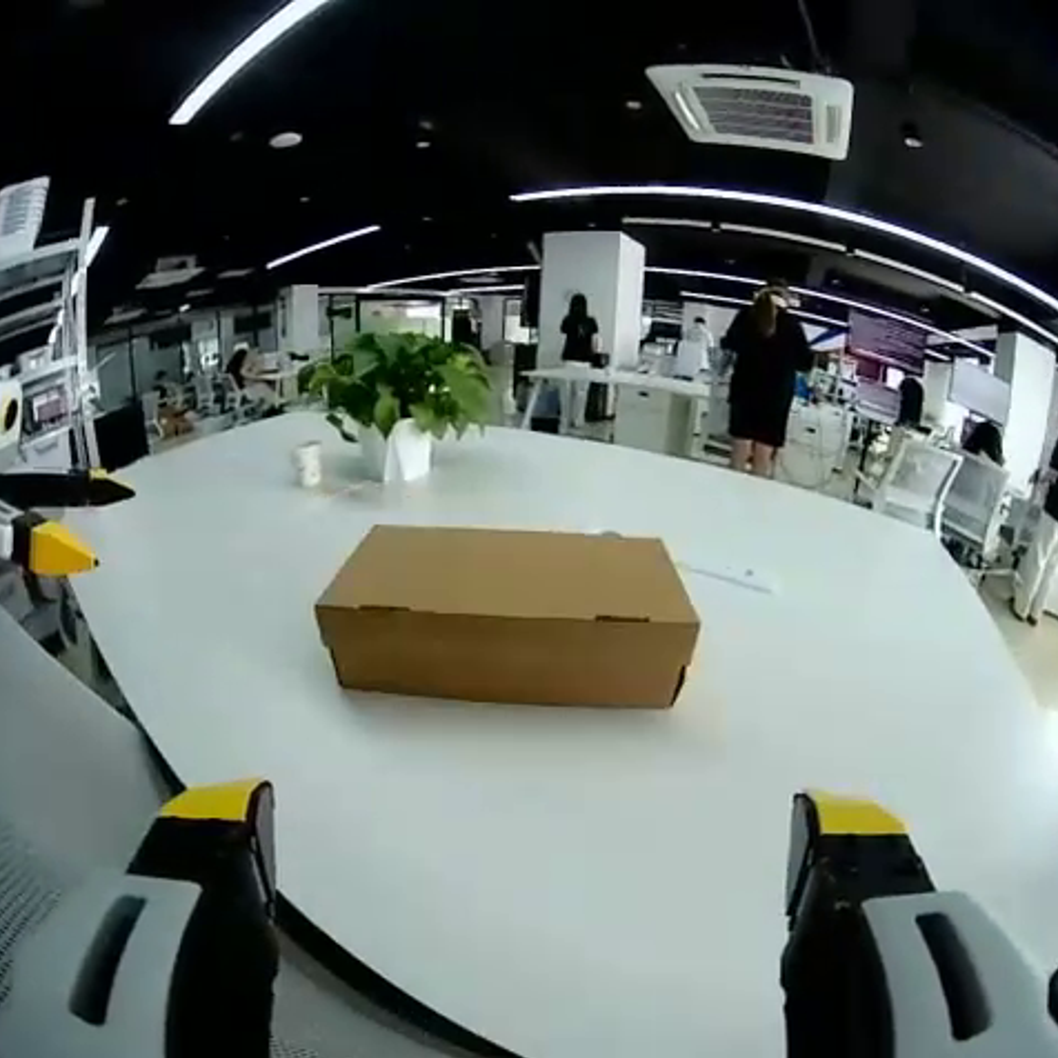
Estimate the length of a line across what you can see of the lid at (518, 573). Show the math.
True size ≈ 29.6 cm
Edges: (342, 567), (680, 580)
Size in pixels = √((680 − 342)² + (580 − 567)²) = 338 px
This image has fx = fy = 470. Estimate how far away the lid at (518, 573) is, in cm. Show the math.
Depth = focal length × true size ÷ size in pixels = 470 × 29.6 ÷ 338 = 41.2 cm
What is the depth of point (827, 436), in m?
2.536
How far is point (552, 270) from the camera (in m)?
5.165
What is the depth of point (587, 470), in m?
1.013
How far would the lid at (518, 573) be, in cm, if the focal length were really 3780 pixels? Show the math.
Depth = focal length × true size ÷ size in pixels = 3780 × 29.6 ÷ 338 = 331.0 cm
